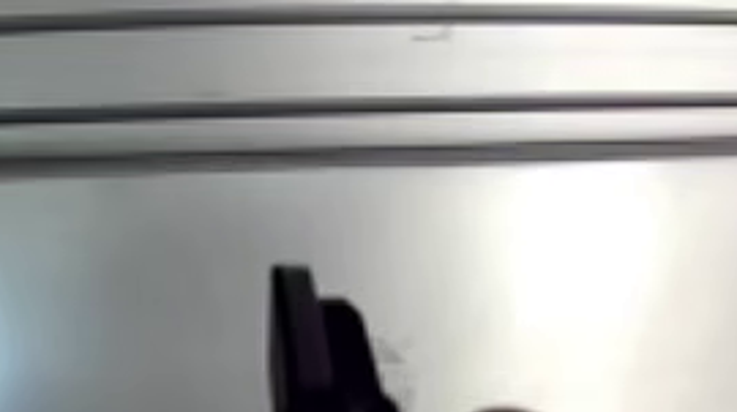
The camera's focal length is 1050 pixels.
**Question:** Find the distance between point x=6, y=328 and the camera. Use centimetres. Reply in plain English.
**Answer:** From the viewpoint of this photo, point x=6, y=328 is 56.3 cm away.

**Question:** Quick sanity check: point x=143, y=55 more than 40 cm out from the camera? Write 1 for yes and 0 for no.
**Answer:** 1

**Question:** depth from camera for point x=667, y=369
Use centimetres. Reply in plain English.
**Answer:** Point x=667, y=369 appears at a camera distance of 66.2 cm.

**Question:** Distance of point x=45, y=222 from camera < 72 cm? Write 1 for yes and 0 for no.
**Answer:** 1

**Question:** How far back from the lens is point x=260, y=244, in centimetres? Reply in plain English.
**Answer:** Point x=260, y=244 is at a depth of 56.7 cm.

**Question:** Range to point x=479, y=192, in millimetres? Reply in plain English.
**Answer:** The z-distance from the camera to point x=479, y=192 is 583 mm.

